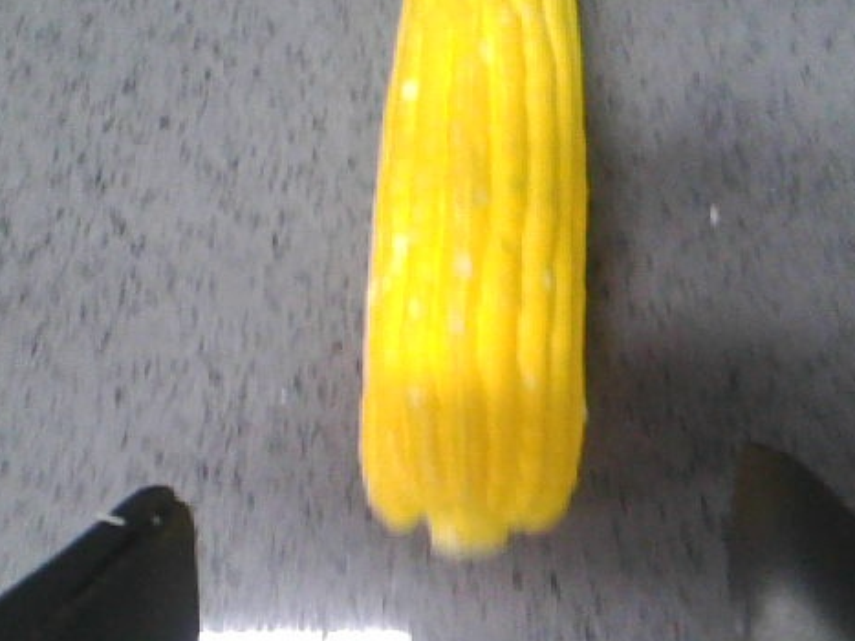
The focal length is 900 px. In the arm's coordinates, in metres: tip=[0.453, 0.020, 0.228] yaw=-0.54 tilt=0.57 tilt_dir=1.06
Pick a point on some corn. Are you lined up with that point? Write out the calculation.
Corn: at (471, 411)
Where the gripper would land: (480, 527)
Offset right in the picture ≈ -0.001 m
Offset up in the picture ≈ 0.024 m
Picture right, in the arm's axes = (cos(yaw), sin(yaw)) = (cos(-0.54), sin(-0.54)) = (0.858, -0.514)
Picture up, in the arm's axes = (-sin(yaw), cos(yaw)) = (0.514, 0.858)
Move = offset right · picture right + offset up · picture up = -0.001 · (0.858, -0.514) + 0.024 · (0.514, 0.858) = (0.011, 0.021) m
New position = tip + move = (0.453, 0.020) + (0.011, 0.021) = (0.464, 0.041) m
Distance to move = √(0.011² + 0.021²) = 0.024 m
Lined up (within 0.02 m)? 0.024 ≥ 0.02, so no
